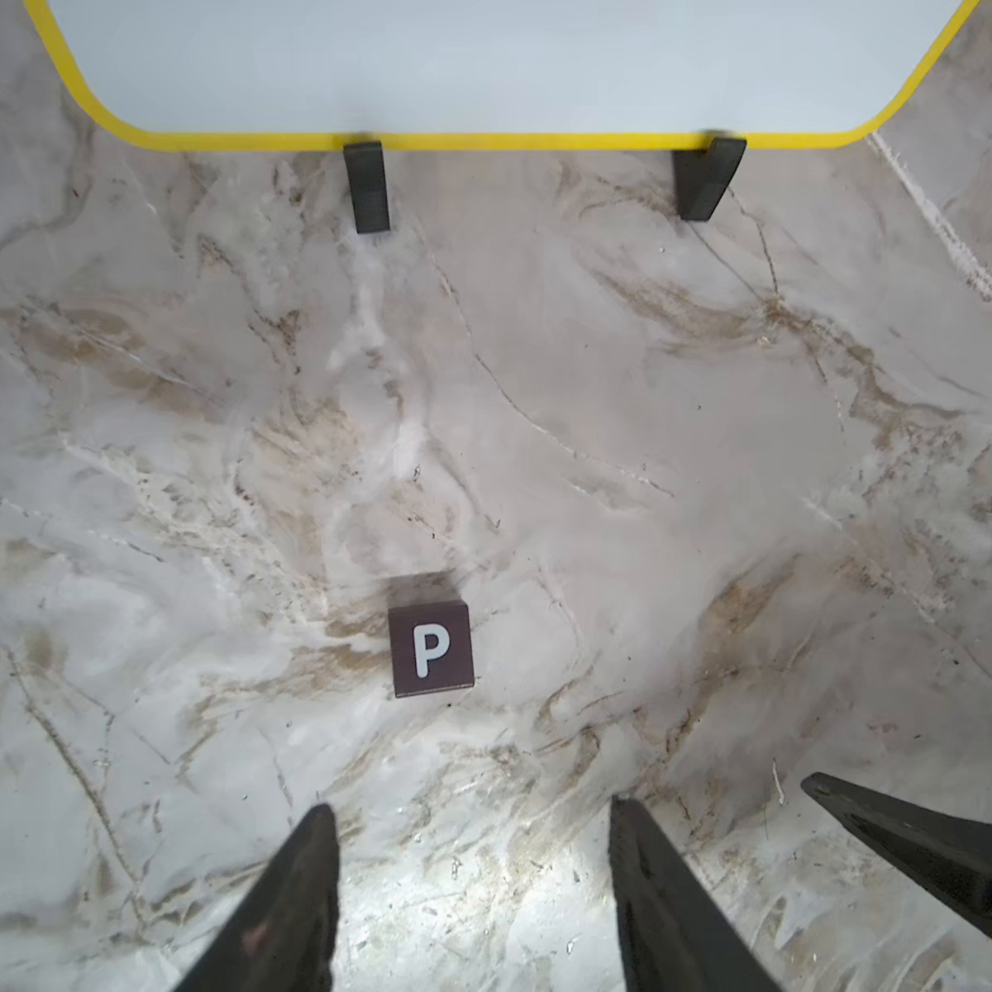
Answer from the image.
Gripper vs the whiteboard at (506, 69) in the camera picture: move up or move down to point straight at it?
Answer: up
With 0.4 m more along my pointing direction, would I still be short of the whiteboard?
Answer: no
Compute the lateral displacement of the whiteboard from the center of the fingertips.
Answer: 0.008 m right
